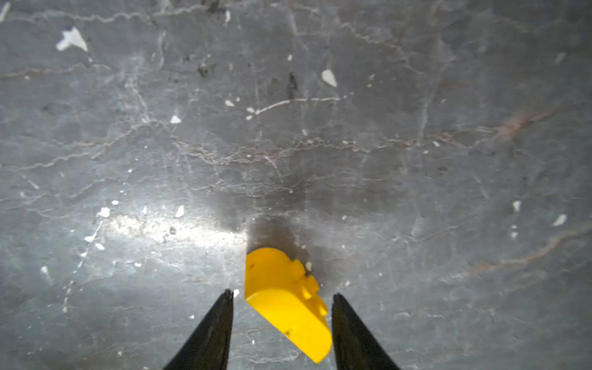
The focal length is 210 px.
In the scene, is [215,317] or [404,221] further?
[404,221]

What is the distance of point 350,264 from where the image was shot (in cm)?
14.1

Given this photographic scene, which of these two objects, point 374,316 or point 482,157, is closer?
point 482,157

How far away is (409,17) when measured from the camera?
99 millimetres

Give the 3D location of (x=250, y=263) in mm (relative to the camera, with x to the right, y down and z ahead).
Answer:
(-20, 41, 117)

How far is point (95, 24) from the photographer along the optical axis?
0.08 meters

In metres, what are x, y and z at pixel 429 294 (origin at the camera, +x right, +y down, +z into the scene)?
(0.112, 0.079, 0.161)

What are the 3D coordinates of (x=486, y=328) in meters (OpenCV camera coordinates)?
(0.180, 0.118, 0.184)

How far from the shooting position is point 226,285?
0.13m

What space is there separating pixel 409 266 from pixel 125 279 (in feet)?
0.61

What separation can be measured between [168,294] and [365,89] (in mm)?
159

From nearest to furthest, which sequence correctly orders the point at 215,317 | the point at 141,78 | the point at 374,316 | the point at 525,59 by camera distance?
the point at 215,317, the point at 141,78, the point at 525,59, the point at 374,316

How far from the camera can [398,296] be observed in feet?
0.51

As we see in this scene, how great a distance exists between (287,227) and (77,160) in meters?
0.11

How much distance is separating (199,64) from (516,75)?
0.17 metres

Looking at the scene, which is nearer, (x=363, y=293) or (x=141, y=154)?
(x=141, y=154)

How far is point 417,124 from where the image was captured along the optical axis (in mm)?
117

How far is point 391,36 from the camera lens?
101 mm

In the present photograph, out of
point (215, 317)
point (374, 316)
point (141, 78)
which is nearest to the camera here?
point (215, 317)

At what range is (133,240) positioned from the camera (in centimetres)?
11.4

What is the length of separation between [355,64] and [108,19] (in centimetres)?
10.8

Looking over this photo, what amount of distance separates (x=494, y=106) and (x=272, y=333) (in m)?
0.20

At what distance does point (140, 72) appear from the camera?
0.299 feet
